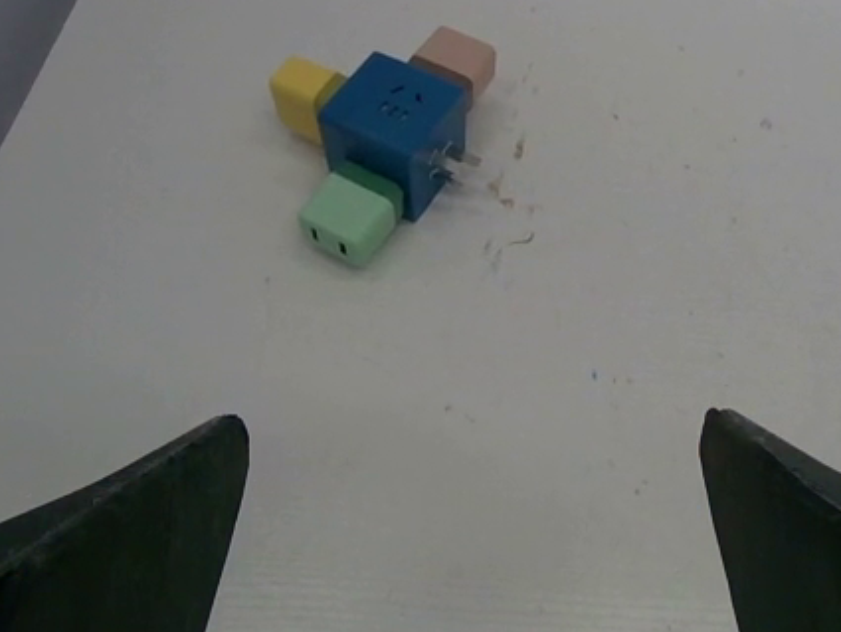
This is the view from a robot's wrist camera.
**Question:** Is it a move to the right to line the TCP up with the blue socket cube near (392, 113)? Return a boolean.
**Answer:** false

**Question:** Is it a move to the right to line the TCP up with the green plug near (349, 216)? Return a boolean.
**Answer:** false

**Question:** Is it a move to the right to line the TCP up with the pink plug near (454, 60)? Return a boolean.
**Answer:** false

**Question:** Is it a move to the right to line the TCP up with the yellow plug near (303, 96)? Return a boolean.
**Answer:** false

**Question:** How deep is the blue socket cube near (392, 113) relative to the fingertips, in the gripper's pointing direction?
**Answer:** approximately 263 mm

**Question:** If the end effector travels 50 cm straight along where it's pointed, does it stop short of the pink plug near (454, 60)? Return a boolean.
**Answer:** false

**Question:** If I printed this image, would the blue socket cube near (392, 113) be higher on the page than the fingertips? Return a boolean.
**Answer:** true

